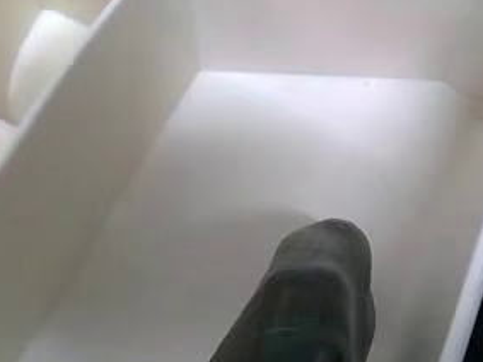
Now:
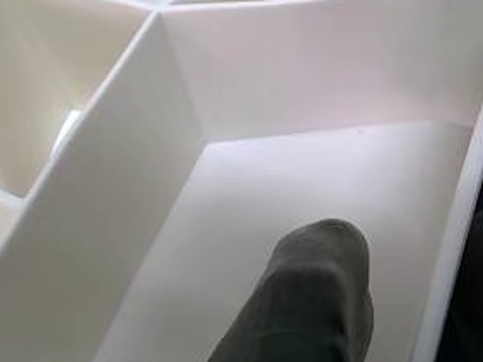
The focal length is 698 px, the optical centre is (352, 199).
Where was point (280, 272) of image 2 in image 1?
on the gripper
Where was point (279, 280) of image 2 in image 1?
on the gripper
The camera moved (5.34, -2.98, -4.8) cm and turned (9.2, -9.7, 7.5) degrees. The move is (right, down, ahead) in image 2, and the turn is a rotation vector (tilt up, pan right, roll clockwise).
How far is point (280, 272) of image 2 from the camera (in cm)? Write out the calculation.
Same point in image 1: it moves with the camera, so can't triangulate
Depth by eye: about 7.7 cm
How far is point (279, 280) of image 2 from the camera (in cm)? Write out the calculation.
Same point in image 1: it moves with the camera, so can't triangulate
Depth by eye: about 7.4 cm
